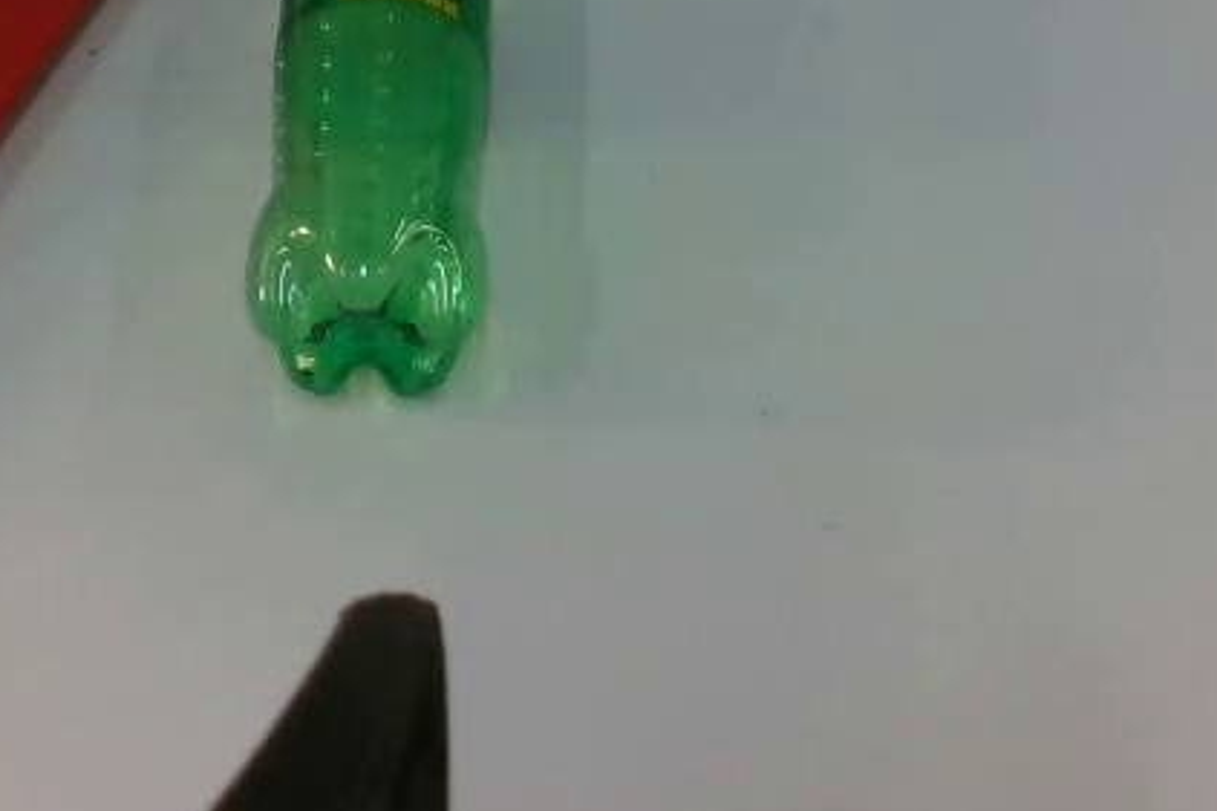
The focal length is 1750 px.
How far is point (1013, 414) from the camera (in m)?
0.459
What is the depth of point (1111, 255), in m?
0.491
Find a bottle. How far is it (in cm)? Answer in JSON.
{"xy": [364, 272], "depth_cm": 44.0}
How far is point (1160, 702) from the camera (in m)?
0.407
